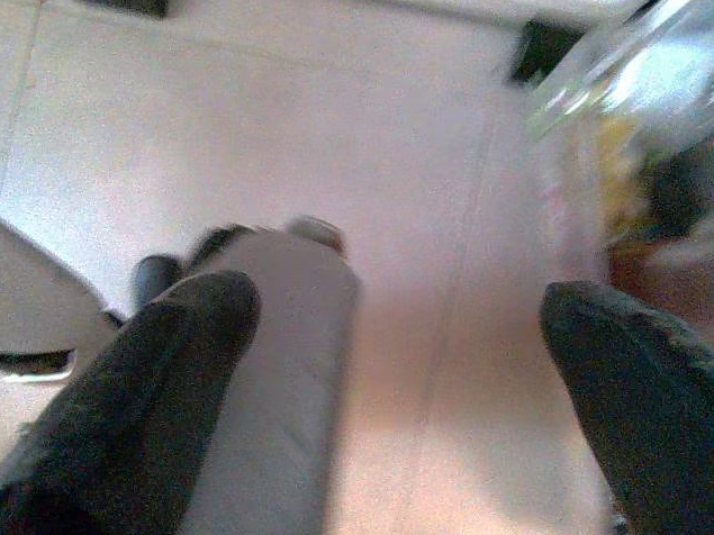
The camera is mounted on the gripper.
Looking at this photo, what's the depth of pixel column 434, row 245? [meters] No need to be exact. About 0.58 meters from the camera.
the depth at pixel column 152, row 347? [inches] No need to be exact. The depth is 3 inches.
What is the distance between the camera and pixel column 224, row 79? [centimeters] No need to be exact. Close to 55 centimeters.
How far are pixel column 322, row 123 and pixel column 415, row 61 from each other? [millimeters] That's roughly 141 millimeters.
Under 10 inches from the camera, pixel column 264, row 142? No.
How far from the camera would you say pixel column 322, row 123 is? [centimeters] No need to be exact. It's 57 centimeters away.
